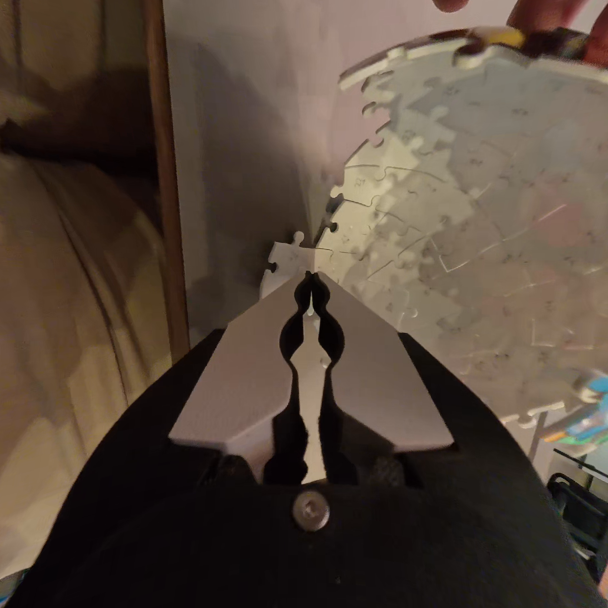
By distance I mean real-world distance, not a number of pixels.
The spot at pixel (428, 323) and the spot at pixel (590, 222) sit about 0.07m from each other.
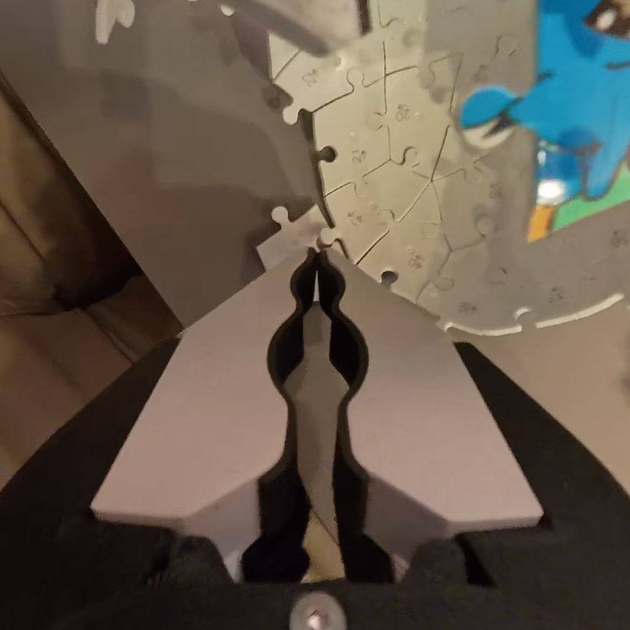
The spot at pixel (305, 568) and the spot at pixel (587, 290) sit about 0.13m from each other.
